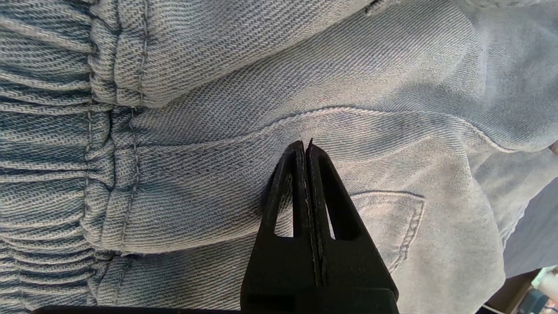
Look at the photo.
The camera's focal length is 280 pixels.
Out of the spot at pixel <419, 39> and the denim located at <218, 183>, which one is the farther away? The spot at pixel <419, 39>
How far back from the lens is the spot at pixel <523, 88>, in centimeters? Around 20.3 centimeters
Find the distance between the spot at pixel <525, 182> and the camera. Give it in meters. Around 0.279 meters
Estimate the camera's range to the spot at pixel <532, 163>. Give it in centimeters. Around 26.4 centimeters
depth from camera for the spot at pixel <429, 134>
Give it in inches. Around 6.9 inches
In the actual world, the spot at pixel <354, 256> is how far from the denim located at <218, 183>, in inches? Around 2.3 inches
